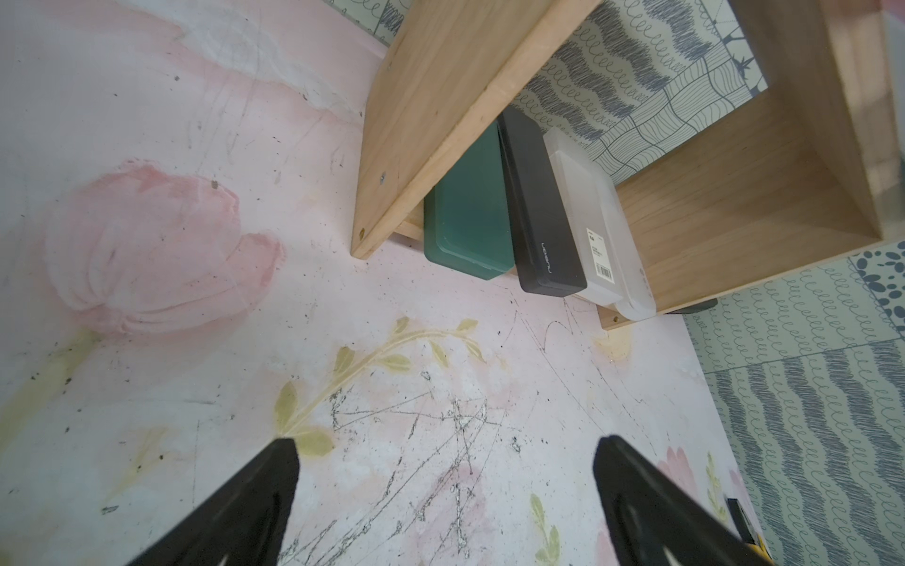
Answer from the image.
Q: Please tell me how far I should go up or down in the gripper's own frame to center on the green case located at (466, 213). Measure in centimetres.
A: 2.1 cm up
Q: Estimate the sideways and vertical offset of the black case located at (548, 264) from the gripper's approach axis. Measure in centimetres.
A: 8.8 cm to the right, 2.8 cm down
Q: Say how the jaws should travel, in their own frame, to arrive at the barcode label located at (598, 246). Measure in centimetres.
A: 16.7 cm to the right, 4.3 cm down, 26.2 cm forward
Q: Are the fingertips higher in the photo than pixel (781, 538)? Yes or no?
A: yes
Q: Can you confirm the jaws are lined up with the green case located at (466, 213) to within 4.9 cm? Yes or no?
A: yes
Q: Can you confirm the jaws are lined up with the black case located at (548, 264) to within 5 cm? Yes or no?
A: no
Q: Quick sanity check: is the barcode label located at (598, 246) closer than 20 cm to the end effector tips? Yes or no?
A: no
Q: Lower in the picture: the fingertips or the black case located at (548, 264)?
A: the fingertips
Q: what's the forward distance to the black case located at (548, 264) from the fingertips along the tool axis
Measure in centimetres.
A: about 18.6 cm
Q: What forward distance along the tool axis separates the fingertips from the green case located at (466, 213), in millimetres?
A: about 165 mm
